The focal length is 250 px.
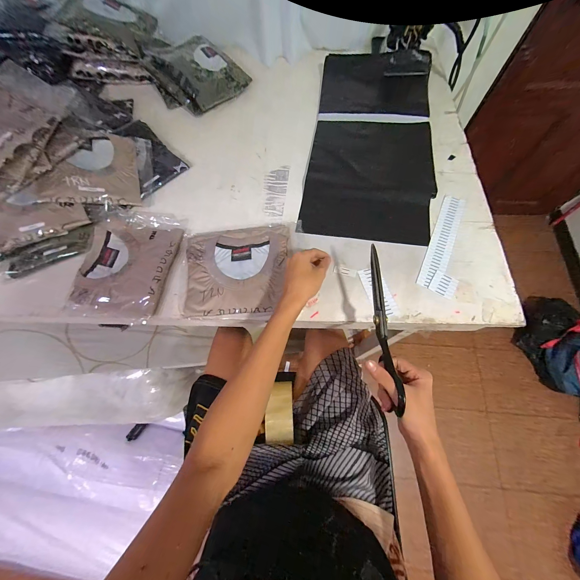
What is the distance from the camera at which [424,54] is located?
0.654 m

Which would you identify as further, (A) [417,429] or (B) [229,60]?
(B) [229,60]

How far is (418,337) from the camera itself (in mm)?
1379

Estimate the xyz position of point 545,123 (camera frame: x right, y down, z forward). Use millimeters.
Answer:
(1128, -734, 1099)

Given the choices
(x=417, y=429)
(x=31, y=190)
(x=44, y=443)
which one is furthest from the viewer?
(x=44, y=443)

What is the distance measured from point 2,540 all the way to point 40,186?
1.457 metres

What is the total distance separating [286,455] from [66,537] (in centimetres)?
132.5

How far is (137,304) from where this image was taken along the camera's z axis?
0.469m

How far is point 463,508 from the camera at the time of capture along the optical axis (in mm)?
290

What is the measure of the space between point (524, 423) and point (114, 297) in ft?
5.615

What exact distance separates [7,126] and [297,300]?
595 millimetres

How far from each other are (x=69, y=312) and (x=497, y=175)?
1.854 metres

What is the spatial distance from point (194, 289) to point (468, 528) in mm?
517

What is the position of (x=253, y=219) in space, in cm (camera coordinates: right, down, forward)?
(-8.4, -16.0, 56.4)

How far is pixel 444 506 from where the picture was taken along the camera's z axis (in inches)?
11.78

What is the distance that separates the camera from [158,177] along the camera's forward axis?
1.920 feet

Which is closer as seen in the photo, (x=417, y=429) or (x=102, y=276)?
(x=417, y=429)

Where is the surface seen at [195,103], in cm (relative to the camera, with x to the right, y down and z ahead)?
(-25.0, -49.4, 65.8)

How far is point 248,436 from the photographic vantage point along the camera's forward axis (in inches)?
12.73

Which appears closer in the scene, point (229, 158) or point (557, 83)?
point (229, 158)

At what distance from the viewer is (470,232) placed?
507 millimetres

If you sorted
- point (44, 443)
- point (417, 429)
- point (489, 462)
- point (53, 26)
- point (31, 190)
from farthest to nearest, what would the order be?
point (489, 462) > point (44, 443) > point (53, 26) > point (31, 190) > point (417, 429)

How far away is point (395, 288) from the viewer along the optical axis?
476mm
